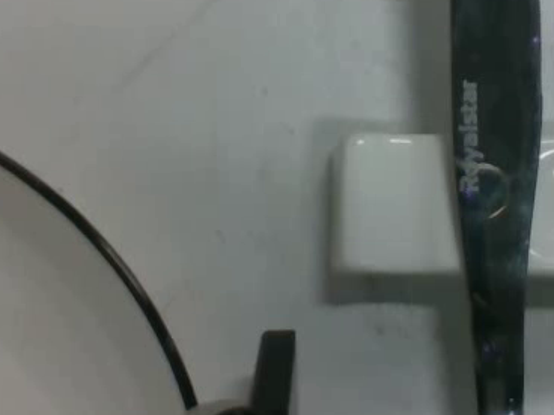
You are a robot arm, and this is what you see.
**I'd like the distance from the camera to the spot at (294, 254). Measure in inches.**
Depth: 8.0 in.

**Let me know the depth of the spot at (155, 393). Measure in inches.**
Estimated at 7.8 in.

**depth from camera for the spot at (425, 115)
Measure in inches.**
Around 8.1 in.

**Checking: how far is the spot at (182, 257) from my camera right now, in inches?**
That's 8.1 in.

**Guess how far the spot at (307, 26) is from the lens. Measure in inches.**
I'd estimate 8.2 in.

